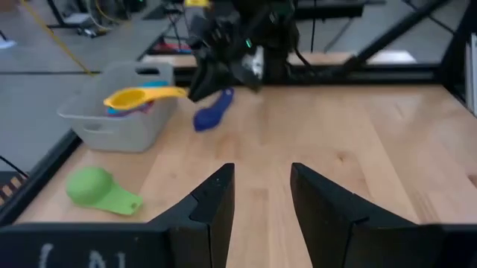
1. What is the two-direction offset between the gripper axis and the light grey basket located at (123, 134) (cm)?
left 20.2, down 7.5
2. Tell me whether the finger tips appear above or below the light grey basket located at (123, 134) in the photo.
below
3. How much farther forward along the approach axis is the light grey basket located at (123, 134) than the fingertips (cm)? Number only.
27.1
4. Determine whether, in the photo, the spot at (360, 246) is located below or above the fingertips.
below
